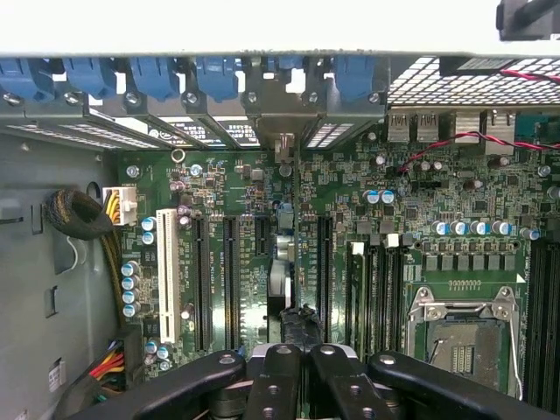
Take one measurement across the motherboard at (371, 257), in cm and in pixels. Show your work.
True size ≈ 27.3 cm
Edges: (123, 245), (530, 265)
Size in pixels = √((530 − 123)² + (265 − 245)²) = 407 px
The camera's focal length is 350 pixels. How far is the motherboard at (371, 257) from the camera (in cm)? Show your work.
Distance from the camera = focal length × true size / size in pixels = 350 × 27.3 / 407 = 23.5 cm
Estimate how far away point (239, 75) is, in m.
0.112
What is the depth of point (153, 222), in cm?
22.2
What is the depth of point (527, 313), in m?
0.232
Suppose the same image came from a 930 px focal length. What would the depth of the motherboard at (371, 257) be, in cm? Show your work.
Distance from the camera = focal length × true size / size in pixels = 930 × 27.3 / 407 = 62.4 cm
